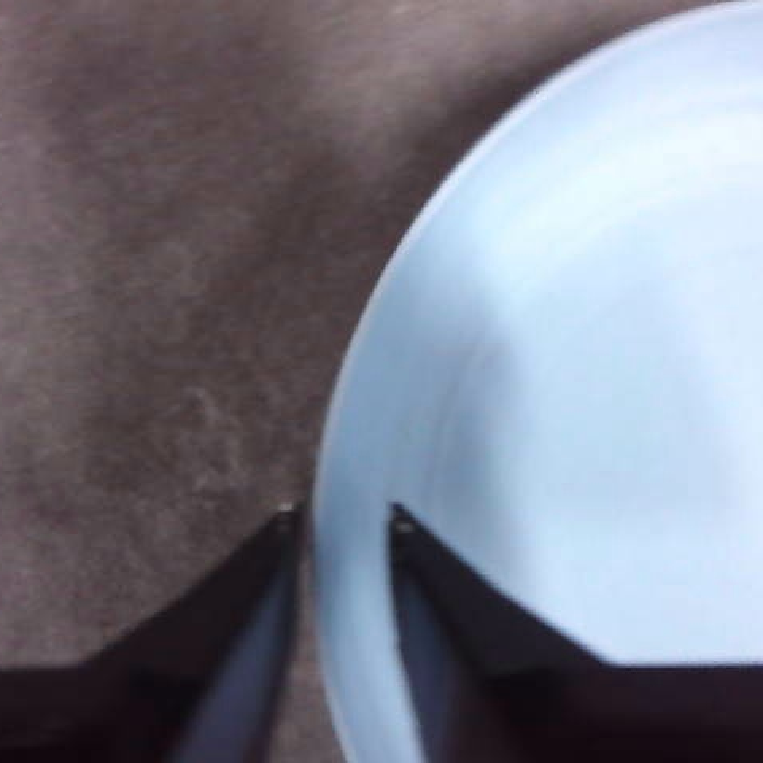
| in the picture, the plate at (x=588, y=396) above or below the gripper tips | above |
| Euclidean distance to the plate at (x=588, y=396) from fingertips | 66 mm |
